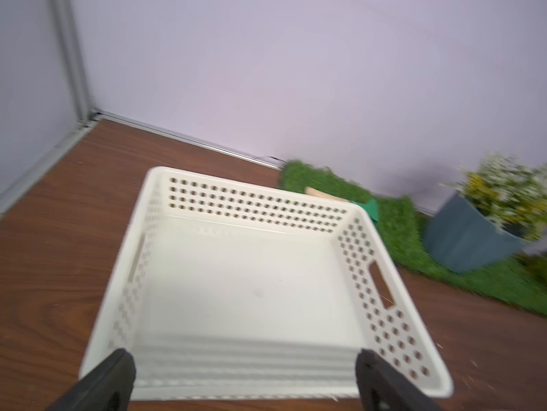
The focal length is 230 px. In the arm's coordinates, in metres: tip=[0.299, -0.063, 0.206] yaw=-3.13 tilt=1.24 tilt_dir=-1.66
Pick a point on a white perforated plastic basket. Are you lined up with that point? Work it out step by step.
White perforated plastic basket: pixel (244, 309)
Where the gripper would land, going straight down: below the picture
Gap right in the picture ≈ 0.058 m
Gap up in the picture ≈ 0.105 m
Picture right, in the arm's axes = (cos(yaw), sin(yaw)) = (cos(-3.13), sin(-3.13)) = (-1.000, -0.012)
Picture up, in the arm's axes = (-sin(yaw), cos(yaw)) = (0.012, -1.000)
Move = gap right · picture right + gap up · picture up = 0.058 · (-1.000, -0.012) + 0.105 · (0.012, -1.000) = (-0.057, -0.106) m
Target = tip + move = (0.299, -0.063) + (-0.057, -0.106) = (0.242, -0.169) m
Length of the move = √((-0.057)² + (-0.106)²) = 0.120 m
Lined up (within 0.02 m)? 0.120 ≥ 0.02, so no
